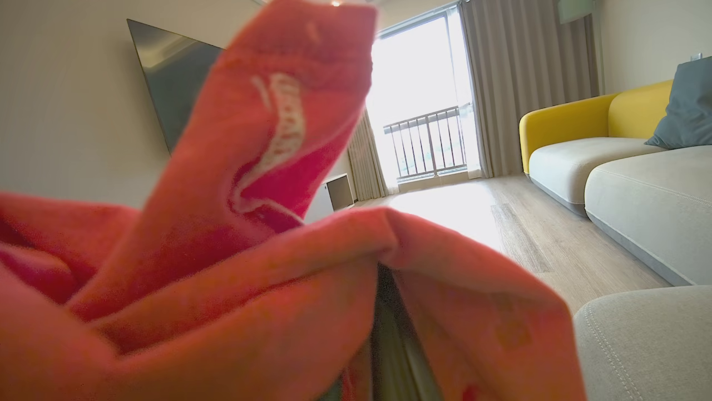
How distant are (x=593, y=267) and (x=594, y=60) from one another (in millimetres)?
2563

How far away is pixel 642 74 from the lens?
1.932 meters

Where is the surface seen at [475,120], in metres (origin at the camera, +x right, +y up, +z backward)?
(1.334, 0.880, -3.045)

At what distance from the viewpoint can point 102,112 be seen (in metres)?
1.270

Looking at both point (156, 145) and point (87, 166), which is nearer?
point (87, 166)

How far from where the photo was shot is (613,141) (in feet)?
5.141

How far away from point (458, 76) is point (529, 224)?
2.204 m

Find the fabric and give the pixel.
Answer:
(233,290)

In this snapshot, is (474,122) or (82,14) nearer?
(82,14)

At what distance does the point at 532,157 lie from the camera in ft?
7.143

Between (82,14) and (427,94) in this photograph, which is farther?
(427,94)

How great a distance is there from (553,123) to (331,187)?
1.863 metres

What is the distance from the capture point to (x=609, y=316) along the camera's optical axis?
386 mm

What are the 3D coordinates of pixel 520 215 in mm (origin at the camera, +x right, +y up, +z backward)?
(1048, -99, -1745)

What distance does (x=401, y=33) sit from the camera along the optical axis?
3.276 m

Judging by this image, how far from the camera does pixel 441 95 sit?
3279mm

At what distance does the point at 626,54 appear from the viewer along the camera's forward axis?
2.062 m

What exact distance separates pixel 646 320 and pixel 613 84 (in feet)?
9.771
